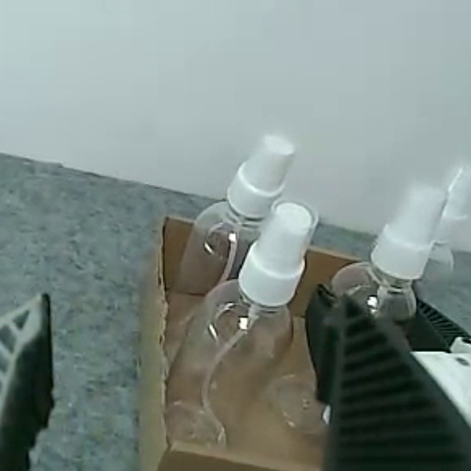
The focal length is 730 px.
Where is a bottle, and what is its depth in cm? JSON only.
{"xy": [234, 347], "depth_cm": 31.3}
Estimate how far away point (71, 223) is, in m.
0.480
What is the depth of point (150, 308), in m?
0.395
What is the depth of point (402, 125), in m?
0.513
